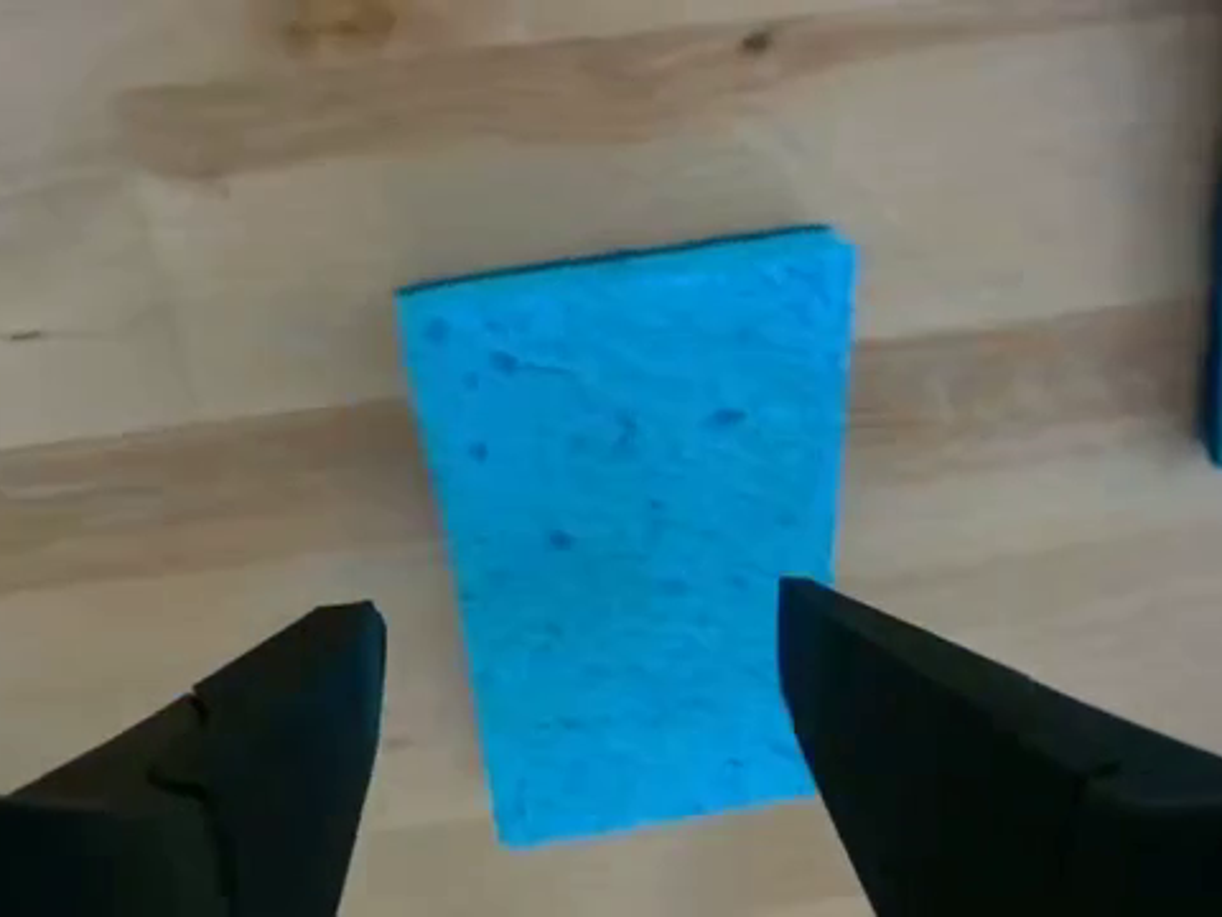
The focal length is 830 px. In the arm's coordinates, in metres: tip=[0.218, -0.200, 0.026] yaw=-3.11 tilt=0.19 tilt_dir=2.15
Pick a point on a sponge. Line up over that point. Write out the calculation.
Sponge: at (635, 510)
Where the gripper would land: (551, 535)
Offset right in the picture ~ 0.012 m
Offset up in the picture ~ 0.004 m
Picture right, in the arm's axes = (cos(yaw), sin(yaw)) = (cos(-3.11), sin(-3.11)) = (-1.000, -0.032)
Picture up, in the arm's axes = (-sin(yaw), cos(yaw)) = (0.032, -1.000)
Move = offset right * picture right + offset up * picture up = 0.012 * (-1.000, -0.032) + 0.004 * (0.032, -1.000) = (-0.012, -0.004) m
Goal = tip + move = (0.218, -0.200) + (-0.012, -0.004) = (0.206, -0.204) m
Length of the move = sqrt((-0.012)**2 + (-0.004)**2) = 0.013 m
Lined up already (within 0.02 m)? 0.013 < 0.02, so yes
